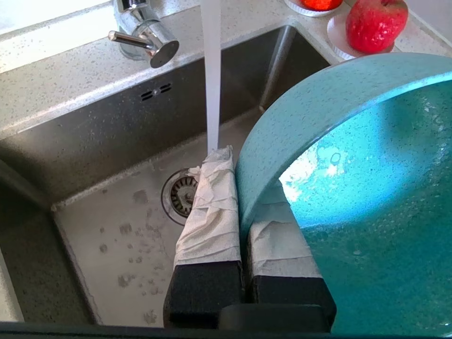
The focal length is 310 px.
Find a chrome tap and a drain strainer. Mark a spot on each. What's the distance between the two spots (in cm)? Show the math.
Chrome tap: at (150, 43), depth ~ 35.9 cm
Drain strainer: at (179, 187), depth ~ 59.0 cm
Gap across the image ~ 18.3 cm
Depth gap = 59.0 - 35.9 = 23.1 cm
Total distance = sqrt(gap across the image**2 + depth gap**2) = sqrt(18.3**2 + 23.1**2) = 29.5 cm
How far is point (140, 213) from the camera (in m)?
0.56
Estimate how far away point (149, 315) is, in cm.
48.9
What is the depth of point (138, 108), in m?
0.47
